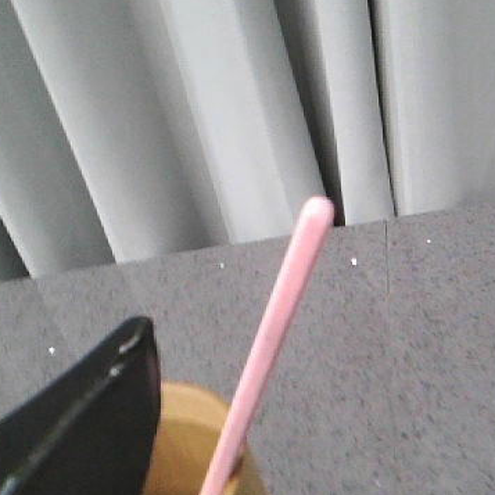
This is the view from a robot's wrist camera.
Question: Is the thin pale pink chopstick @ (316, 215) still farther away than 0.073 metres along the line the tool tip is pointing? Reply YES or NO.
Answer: NO

